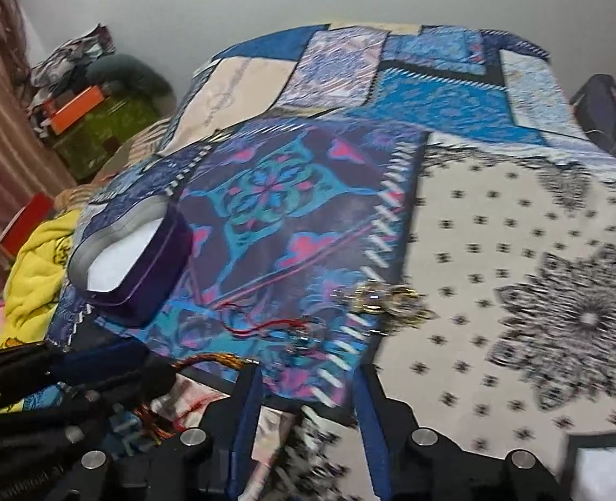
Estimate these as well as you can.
Roughly how much farther back than the spot at pixel 387,202 is the spot at pixel 399,82 (cm)?
29.6 centimetres
camera to the spot at pixel 408,38 distance pls
Measure in cm.
55.7 centimetres
Straight-line distance, the spot at pixel 112,245 to the spot at pixel 408,38 (cm)?
64.3 centimetres
More than 60 centimetres between the camera and the spot at pixel 316,128? (Y/N)
N
Need the farther of the spot at pixel 365,422 and the spot at pixel 112,245 from the camera.
the spot at pixel 112,245
Guess how far the spot at pixel 580,398 is from the lens. Measure in cm.
8.9 centimetres
